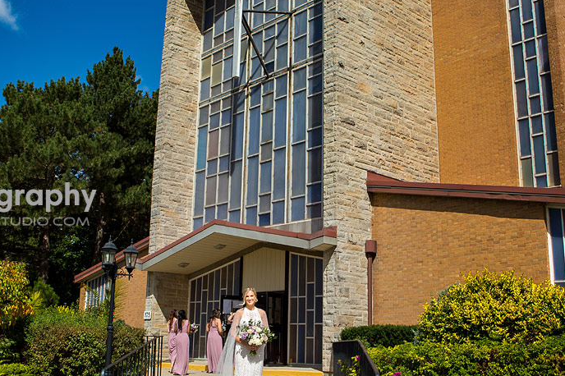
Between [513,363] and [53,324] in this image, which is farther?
[53,324]

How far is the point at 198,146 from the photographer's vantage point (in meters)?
21.9

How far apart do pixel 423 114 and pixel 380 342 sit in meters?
7.85

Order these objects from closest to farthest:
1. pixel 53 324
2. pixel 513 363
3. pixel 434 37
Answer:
pixel 513 363
pixel 53 324
pixel 434 37

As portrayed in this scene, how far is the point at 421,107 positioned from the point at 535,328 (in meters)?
8.68

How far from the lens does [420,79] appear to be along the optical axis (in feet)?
62.1

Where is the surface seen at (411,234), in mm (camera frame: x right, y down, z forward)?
(3034, 1090, 15193)

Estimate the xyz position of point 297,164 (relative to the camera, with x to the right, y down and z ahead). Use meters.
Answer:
(0.42, -0.67, 17.89)

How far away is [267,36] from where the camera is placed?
20.0 metres

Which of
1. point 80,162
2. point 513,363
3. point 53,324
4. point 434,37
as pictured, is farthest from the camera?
point 80,162

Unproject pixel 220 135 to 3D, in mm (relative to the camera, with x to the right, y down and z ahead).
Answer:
(-2074, -1774, 21105)

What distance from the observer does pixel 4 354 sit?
498 inches

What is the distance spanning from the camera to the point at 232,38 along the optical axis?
71.4ft

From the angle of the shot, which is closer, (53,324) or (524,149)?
(53,324)

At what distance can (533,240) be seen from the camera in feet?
43.3

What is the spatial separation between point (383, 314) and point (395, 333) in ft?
5.36

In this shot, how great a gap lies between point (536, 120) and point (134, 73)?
74.9 feet

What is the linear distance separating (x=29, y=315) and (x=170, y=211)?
6.56 meters

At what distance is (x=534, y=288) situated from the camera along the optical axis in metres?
12.1

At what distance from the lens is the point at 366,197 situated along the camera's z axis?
16.0 metres

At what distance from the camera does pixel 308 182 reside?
685 inches

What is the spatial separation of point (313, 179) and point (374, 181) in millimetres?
1967
